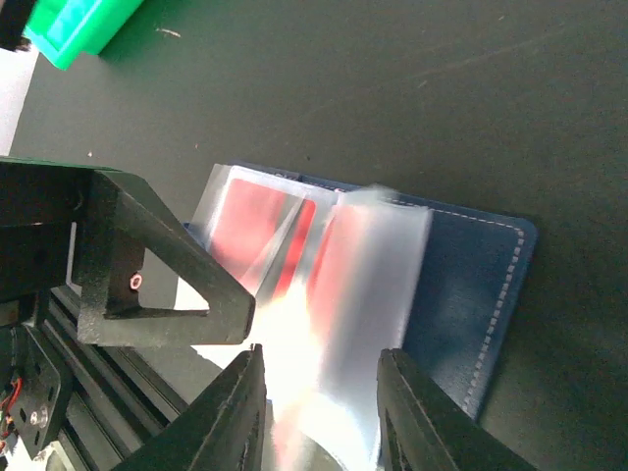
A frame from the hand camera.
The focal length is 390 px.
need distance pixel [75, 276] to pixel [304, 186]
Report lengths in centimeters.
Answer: Roughly 9.7 cm in a straight line.
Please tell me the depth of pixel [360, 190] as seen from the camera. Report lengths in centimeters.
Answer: It's 15.9 cm away.
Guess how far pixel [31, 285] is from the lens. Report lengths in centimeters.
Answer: Roughly 13.9 cm.
